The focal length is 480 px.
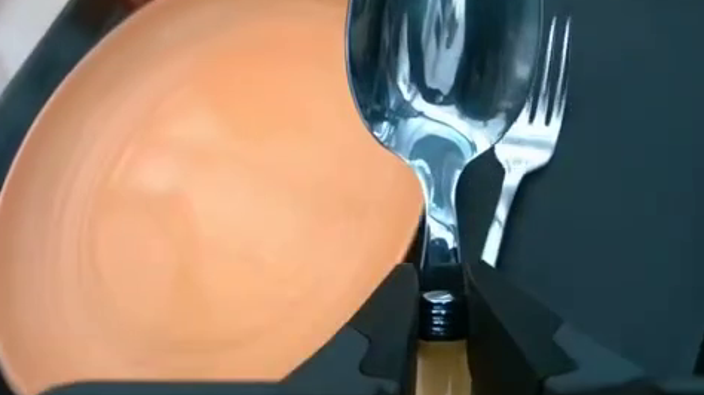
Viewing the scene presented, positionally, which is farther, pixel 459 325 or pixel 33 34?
pixel 33 34

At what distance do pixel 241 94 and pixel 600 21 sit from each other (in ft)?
0.637

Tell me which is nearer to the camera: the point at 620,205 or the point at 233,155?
the point at 620,205

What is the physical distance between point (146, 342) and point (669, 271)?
234 millimetres

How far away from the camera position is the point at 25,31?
0.413 meters

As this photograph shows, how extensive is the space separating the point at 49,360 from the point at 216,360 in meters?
0.081

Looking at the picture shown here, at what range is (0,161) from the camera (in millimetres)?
347

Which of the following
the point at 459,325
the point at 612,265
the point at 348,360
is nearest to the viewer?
the point at 348,360

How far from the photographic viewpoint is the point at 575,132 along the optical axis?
0.205 metres

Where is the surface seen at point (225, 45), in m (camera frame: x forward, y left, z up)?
(0.292, 0.075, 0.091)

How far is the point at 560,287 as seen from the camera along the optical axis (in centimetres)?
18.3

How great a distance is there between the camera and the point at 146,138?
0.966ft

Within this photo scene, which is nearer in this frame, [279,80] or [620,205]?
[620,205]

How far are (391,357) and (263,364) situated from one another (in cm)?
14.8

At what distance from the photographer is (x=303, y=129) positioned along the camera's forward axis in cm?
25.6

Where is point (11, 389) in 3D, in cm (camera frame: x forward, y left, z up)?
(25.6, 17.4, -9.8)

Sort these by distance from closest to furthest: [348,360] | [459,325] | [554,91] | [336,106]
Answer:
1. [348,360]
2. [459,325]
3. [554,91]
4. [336,106]

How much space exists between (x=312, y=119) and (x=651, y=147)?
0.524 ft

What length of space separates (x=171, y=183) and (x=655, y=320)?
0.245 m

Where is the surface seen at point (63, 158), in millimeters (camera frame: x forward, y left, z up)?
(288, 166, 23)

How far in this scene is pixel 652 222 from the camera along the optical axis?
17.9 centimetres

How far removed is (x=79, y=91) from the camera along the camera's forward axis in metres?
0.294

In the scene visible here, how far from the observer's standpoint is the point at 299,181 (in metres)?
0.245
